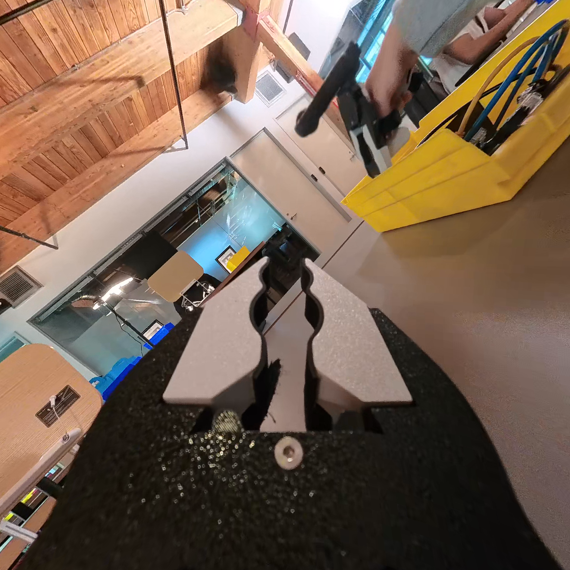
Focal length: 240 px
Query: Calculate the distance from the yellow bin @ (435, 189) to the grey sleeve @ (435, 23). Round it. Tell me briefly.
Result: Approximately 7 inches.
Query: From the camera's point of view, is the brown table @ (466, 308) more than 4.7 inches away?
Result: Yes.
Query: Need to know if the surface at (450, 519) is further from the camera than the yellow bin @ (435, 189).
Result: No.
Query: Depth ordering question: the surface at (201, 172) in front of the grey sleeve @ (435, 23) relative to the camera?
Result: No.
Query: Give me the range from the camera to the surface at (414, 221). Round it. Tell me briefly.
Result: That's 15 inches.
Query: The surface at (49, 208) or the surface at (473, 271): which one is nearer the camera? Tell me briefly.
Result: Looks like the surface at (473, 271).
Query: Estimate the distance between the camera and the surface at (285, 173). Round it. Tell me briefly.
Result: Close to 177 inches.
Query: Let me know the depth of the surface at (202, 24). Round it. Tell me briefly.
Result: 113 inches, roughly.
